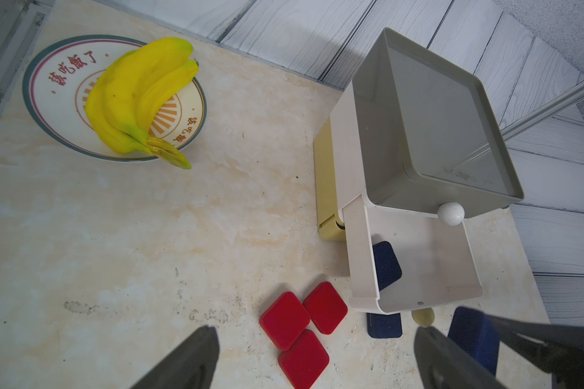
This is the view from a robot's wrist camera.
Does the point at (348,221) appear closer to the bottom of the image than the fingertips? no
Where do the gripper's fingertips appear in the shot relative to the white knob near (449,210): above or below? below
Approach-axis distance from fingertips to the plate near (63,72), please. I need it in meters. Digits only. 0.280
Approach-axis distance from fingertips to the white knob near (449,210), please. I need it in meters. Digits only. 0.171
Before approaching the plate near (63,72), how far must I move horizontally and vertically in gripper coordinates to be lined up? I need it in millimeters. left by 332 and up by 107
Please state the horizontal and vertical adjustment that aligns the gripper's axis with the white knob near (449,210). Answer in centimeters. right by 16.7 and down by 3.3
